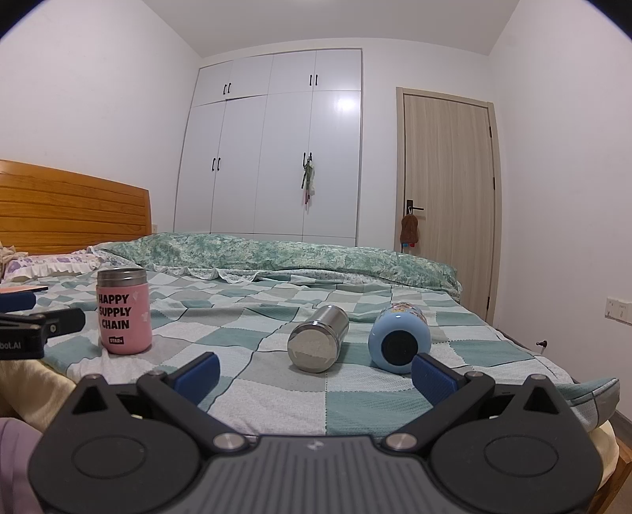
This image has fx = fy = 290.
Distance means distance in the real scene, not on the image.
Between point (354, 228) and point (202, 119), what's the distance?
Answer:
Close to 1.86 meters.
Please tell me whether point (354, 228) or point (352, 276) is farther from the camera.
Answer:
Point (354, 228) sits farther back.
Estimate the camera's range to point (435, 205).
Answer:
It's about 2.17 meters away.
